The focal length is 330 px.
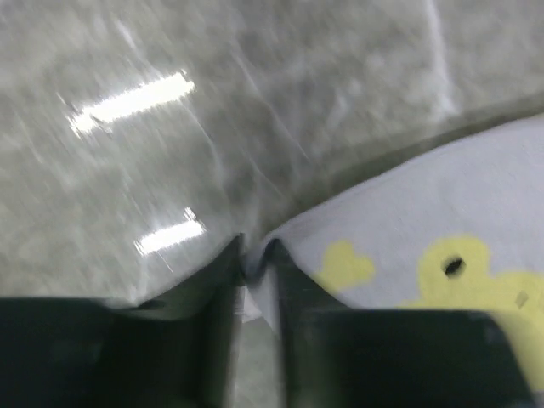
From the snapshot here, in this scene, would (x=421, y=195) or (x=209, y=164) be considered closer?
(x=209, y=164)

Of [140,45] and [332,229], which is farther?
[332,229]

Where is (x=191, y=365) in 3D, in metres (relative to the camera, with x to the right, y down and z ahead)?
(-0.014, 0.028, 0.058)

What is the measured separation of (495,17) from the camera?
6.35 inches

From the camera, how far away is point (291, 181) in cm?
17.7

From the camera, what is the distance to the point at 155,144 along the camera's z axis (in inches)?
6.29

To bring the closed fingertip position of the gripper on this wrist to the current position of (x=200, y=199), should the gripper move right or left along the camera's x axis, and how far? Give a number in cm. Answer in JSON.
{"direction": "left", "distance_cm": 3.1}

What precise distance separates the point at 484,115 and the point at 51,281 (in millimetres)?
251

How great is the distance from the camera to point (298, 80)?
0.521 feet

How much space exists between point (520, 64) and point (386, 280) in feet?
0.45

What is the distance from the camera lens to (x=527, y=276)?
21.9 cm

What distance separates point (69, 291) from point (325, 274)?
14.4 cm

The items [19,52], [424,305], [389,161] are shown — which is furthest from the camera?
[424,305]

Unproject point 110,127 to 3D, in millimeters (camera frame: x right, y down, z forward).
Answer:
(-75, -37, 154)

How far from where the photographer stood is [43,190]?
0.524 feet

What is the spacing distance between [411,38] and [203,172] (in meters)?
0.12

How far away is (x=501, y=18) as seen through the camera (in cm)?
16.2

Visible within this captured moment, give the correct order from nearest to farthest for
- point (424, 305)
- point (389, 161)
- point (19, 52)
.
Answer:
1. point (19, 52)
2. point (389, 161)
3. point (424, 305)

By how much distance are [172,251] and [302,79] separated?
11.2 cm

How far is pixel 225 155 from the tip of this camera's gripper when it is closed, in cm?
4.9

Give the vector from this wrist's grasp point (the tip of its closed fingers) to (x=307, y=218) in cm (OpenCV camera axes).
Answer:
(2.6, -1.1, 3.6)

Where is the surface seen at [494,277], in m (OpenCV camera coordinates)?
(0.147, 0.047, 0.216)

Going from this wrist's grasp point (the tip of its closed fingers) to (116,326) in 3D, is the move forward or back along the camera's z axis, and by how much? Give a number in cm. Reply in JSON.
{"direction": "back", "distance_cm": 11.3}

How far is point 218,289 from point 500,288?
21.5cm

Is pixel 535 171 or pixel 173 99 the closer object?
pixel 173 99

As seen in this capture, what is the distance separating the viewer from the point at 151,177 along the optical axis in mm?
165

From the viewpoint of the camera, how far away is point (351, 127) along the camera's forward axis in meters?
0.17
